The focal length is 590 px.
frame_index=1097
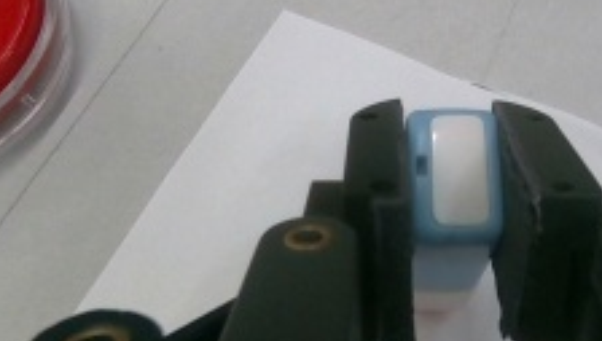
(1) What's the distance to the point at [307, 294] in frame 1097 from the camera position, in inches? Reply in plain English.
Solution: It's about 2.6 in away.
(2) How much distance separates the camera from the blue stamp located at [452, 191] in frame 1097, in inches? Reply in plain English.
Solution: 3.8 in from the camera.
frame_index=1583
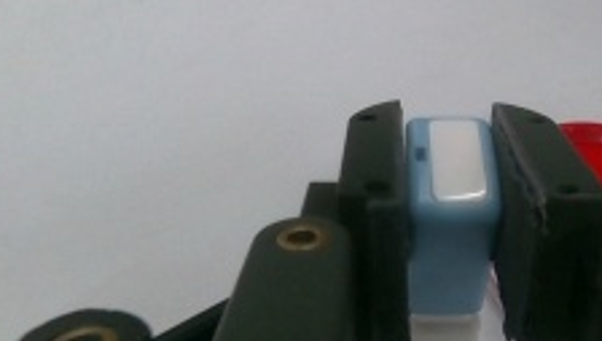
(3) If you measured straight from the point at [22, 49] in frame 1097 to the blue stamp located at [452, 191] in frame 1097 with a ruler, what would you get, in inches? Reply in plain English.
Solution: Approximately 4.5 in.
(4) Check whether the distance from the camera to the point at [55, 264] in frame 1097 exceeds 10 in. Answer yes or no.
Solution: no
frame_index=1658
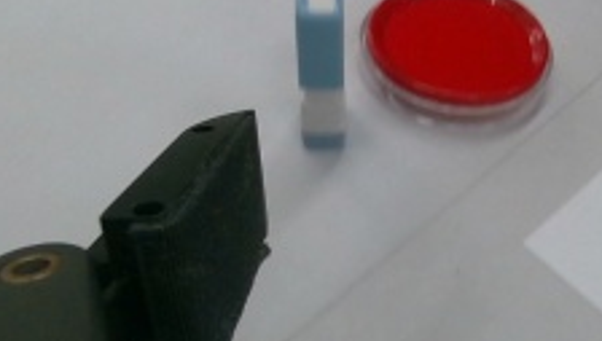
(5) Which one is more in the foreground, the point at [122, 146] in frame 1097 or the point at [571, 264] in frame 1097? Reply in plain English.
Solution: Looks like the point at [571, 264] in frame 1097.
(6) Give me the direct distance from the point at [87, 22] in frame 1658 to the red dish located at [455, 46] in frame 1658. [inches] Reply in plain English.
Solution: Looks like 6.0 in.
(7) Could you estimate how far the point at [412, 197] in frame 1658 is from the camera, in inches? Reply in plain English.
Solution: It's about 8.1 in away.
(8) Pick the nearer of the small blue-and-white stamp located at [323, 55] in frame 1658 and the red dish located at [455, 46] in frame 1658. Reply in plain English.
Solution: Going with the small blue-and-white stamp.
